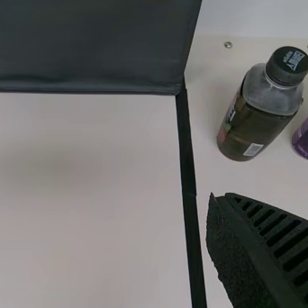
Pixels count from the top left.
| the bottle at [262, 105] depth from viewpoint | 38.7cm |
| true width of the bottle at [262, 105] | 6.6cm |
